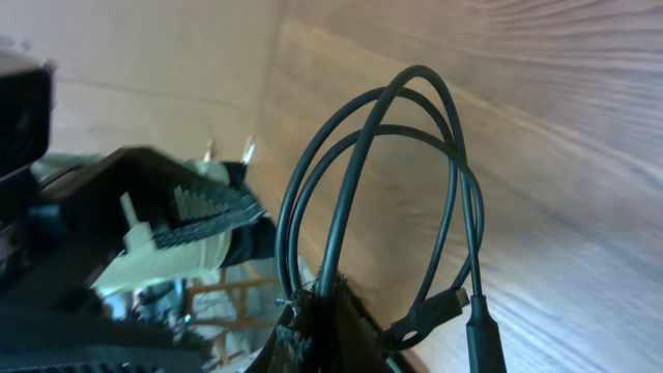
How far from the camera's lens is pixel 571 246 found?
32.2cm

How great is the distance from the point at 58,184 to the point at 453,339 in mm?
437

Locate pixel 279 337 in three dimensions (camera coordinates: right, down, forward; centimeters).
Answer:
(-1.0, 3.0, 6.5)

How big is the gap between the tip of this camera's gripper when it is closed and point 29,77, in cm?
13.5

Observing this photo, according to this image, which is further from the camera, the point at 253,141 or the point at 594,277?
the point at 253,141

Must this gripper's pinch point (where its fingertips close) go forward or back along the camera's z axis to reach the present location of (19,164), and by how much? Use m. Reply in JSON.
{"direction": "forward", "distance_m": 0.038}

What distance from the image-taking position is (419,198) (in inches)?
18.19

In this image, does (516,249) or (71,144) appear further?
(71,144)

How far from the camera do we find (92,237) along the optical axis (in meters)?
0.167

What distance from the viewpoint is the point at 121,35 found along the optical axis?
0.620m

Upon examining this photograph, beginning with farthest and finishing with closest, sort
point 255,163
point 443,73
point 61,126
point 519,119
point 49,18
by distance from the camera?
point 255,163
point 61,126
point 49,18
point 443,73
point 519,119

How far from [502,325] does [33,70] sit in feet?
1.454

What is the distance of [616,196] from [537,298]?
0.415ft

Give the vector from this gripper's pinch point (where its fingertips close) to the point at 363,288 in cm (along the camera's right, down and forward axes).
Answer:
(5.7, 13.7, 46.0)

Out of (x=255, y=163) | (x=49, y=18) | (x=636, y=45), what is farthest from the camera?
(x=255, y=163)

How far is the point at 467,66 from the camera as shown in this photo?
1.320 feet

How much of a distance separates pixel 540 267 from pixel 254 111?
27.22 inches

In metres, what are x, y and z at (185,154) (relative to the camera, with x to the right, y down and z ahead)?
(-0.339, -0.071, 0.797)

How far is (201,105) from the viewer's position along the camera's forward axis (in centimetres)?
75.9

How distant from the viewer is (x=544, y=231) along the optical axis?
340 mm

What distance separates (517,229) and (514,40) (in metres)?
0.204

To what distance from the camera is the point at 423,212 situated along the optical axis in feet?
1.501

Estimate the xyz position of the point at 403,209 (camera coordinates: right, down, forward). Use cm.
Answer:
(10.8, 3.6, 48.4)

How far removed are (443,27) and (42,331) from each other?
47.0 centimetres

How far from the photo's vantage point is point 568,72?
321 millimetres

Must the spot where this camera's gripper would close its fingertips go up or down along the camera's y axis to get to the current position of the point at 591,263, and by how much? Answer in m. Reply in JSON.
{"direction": "down", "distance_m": 0.039}

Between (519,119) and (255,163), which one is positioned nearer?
(519,119)
